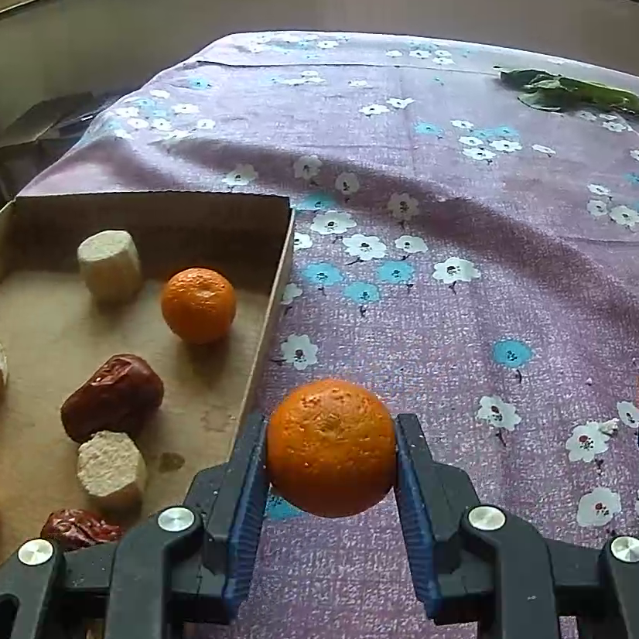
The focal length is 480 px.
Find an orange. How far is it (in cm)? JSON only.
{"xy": [330, 457], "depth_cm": 10.2}
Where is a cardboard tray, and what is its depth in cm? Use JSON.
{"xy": [12, 286], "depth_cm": 26.0}
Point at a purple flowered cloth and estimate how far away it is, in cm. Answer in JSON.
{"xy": [497, 261], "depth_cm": 27.4}
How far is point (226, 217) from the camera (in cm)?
26.6
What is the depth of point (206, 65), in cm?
53.9
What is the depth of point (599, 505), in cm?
16.3
